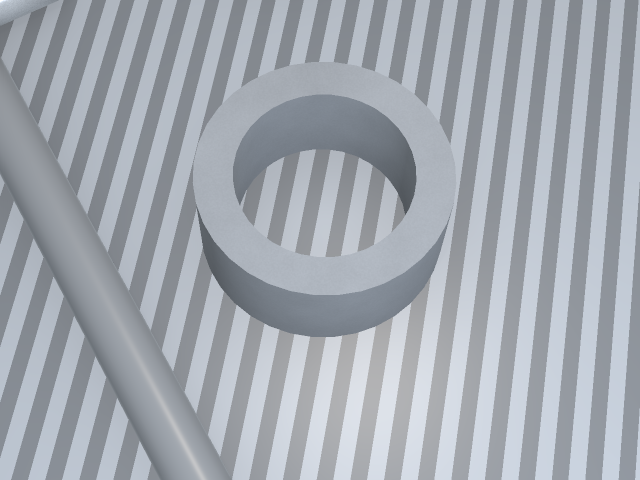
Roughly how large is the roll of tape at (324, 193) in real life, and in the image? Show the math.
Real span: about 11.8 cm
Edges: (324, 62), (324, 336)
Apparent span = 336 - 62 = 274 px
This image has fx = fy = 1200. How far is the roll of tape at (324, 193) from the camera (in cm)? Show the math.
Distance = focal length * real span / apparent span = 1200 * 11.8 / 274 = 51.7 cm
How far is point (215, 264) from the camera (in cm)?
50.6
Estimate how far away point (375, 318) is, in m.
0.51
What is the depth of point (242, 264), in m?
0.48
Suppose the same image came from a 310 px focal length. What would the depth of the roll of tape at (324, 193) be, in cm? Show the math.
Distance = focal length * real span / apparent span = 310 * 11.8 / 274 = 13.4 cm
